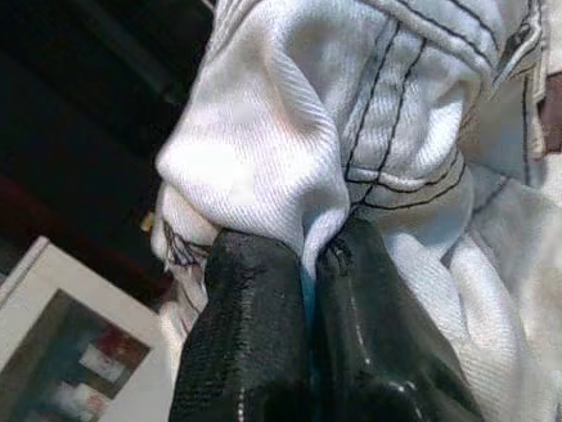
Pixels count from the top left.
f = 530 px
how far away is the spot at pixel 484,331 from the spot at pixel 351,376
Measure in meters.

0.043 meters

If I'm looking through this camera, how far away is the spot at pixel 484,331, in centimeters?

9.5 centimeters

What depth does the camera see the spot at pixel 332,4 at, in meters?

0.084 meters

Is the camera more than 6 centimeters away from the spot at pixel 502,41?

yep

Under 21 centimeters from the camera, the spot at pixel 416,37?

yep

